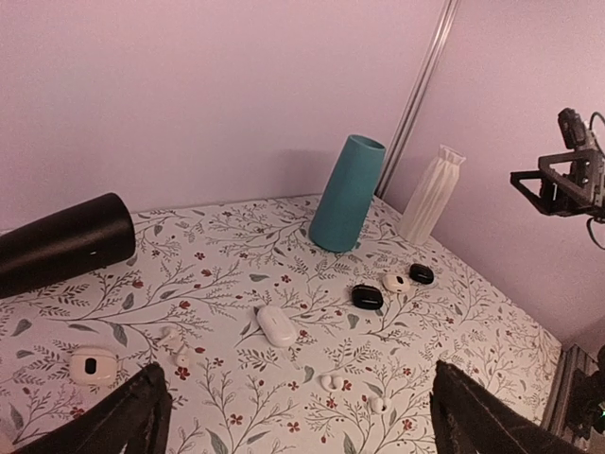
**Which way should I jog the tool to line it up with the black cylinder, left or right?**
Left.

**How far forward until the jaws are level with the black cylinder?**
0.238 m.

